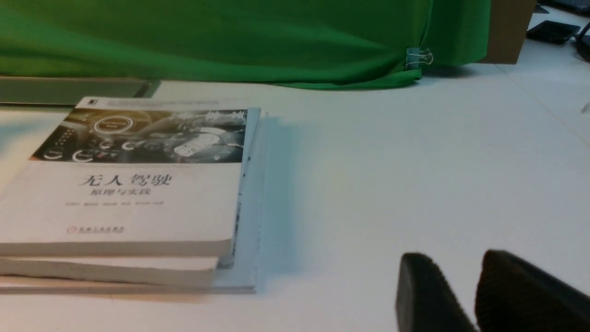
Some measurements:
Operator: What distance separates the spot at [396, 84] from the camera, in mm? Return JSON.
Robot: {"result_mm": 566}
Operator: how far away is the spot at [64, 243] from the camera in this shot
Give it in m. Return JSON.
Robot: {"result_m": 0.262}
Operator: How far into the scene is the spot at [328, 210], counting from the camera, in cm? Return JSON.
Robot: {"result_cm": 35.4}
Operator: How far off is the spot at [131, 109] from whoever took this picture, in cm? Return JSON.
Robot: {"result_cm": 42.1}
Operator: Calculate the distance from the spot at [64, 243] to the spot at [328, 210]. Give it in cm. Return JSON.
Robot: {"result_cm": 19.4}
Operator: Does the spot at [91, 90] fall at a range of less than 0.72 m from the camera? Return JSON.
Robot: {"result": true}
